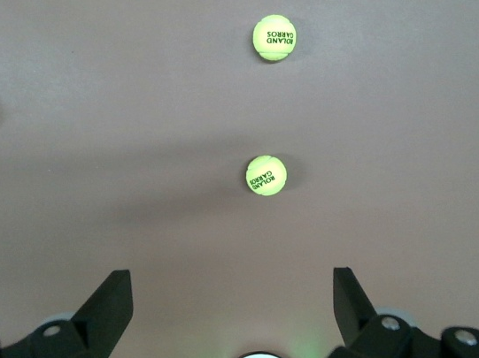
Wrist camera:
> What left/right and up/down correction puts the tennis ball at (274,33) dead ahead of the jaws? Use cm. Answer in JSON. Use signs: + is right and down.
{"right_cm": 4.2, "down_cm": -19.2}
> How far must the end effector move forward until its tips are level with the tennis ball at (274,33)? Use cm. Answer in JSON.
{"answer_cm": 37.0}
